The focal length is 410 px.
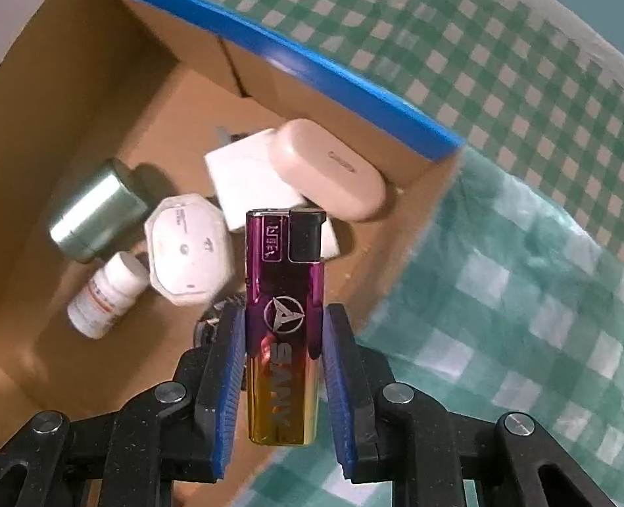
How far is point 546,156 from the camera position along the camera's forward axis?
599 millimetres

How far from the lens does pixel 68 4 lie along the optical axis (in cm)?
16.8

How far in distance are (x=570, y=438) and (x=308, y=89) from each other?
0.324m

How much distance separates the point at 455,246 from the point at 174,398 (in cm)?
22.3

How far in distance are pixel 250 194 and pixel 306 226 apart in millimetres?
125

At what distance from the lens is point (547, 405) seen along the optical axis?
25.8cm

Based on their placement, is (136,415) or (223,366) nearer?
(136,415)

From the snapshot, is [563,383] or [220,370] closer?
[220,370]

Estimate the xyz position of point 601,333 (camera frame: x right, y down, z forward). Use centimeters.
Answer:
(22.8, 6.8, 25.7)

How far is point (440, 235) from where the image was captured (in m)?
0.259

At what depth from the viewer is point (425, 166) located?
0.189 metres

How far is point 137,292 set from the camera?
239mm

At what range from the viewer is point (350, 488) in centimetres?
25.9

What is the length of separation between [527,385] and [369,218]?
172 millimetres

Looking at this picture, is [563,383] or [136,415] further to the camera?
[563,383]

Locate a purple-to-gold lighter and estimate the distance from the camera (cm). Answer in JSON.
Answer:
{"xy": [281, 263], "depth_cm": 11.3}

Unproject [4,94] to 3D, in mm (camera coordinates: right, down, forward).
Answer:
(-173, -86, 168)

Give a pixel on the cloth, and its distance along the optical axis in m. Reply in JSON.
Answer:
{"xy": [528, 315], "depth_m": 0.258}

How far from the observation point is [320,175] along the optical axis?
21.7 centimetres
